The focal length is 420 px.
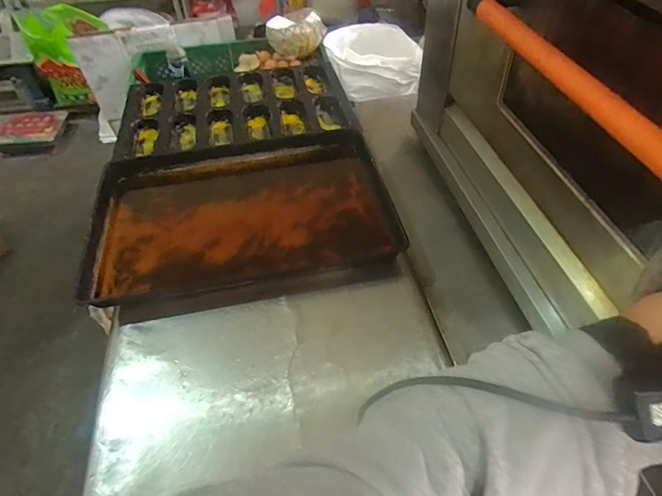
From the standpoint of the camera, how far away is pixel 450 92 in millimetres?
934

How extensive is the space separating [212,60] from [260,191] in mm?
851

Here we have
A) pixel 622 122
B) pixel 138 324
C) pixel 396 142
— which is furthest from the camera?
pixel 396 142

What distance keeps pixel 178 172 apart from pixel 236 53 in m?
0.77

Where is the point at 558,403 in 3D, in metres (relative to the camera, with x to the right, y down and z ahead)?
(0.129, 0.088, 0.239)

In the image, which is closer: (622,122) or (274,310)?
(622,122)

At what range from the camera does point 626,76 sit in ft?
1.59

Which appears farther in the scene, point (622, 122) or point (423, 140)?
point (423, 140)

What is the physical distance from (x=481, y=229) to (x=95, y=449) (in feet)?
2.55

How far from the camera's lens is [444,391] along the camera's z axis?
26.7 centimetres

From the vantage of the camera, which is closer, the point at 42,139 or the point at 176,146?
the point at 176,146

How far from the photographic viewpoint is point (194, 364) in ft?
2.26

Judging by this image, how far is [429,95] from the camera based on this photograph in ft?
3.43

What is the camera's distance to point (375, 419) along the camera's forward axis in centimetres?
25.7

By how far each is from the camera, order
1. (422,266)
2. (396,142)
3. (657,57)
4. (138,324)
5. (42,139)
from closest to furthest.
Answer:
(657,57), (138,324), (422,266), (396,142), (42,139)

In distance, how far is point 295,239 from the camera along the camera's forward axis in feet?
2.82

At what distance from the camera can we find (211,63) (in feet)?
5.13

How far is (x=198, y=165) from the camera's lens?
3.379 ft

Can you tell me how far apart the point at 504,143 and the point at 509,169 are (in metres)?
0.05

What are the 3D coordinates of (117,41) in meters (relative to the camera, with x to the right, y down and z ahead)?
(-0.754, -0.730, 1.489)

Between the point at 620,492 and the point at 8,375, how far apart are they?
1799mm

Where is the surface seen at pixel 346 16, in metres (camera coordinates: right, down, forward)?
(0.097, -1.431, 2.614)

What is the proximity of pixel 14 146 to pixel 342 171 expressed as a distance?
227.8 cm
